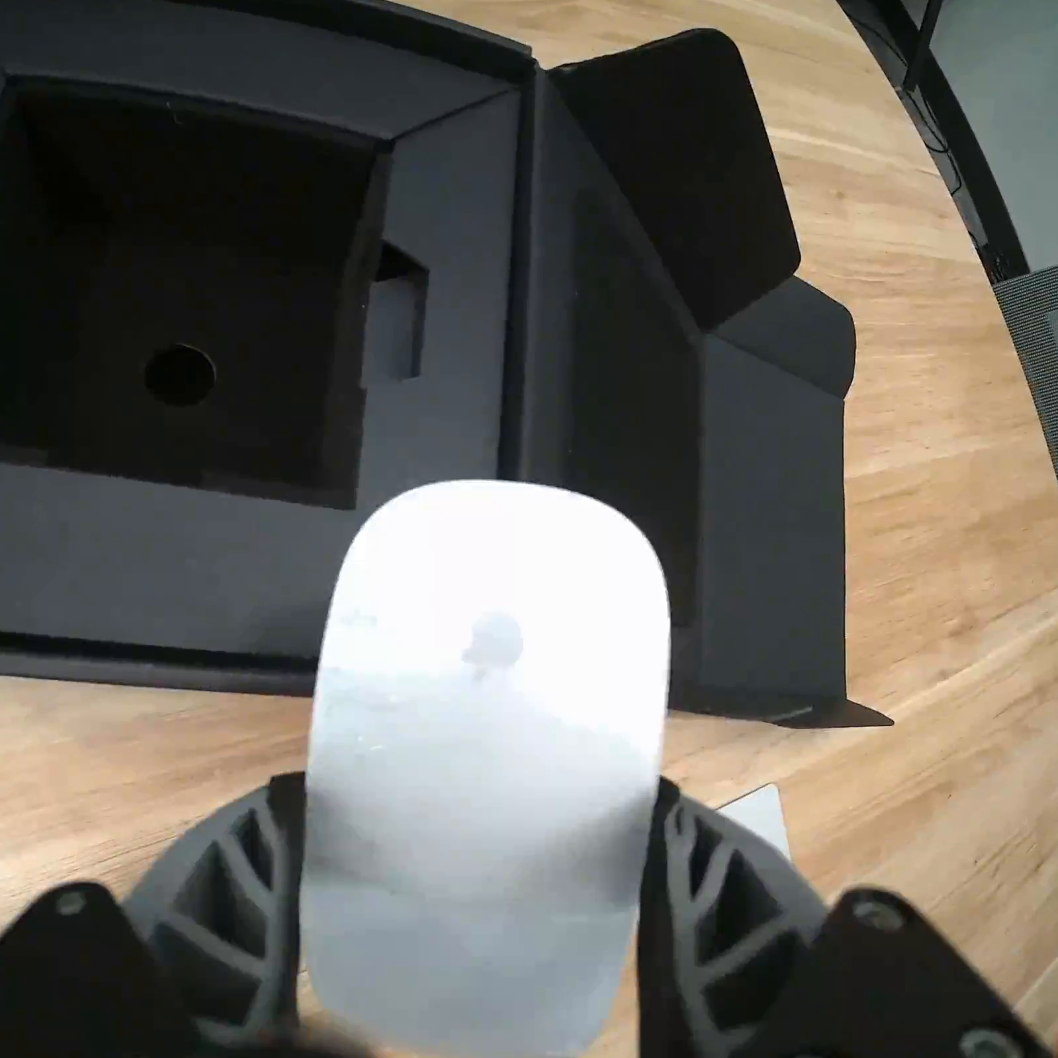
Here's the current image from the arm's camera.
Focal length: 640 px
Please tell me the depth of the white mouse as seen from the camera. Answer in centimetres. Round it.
About 10cm
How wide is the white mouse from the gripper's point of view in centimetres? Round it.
About 6cm
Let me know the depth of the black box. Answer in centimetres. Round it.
About 23cm
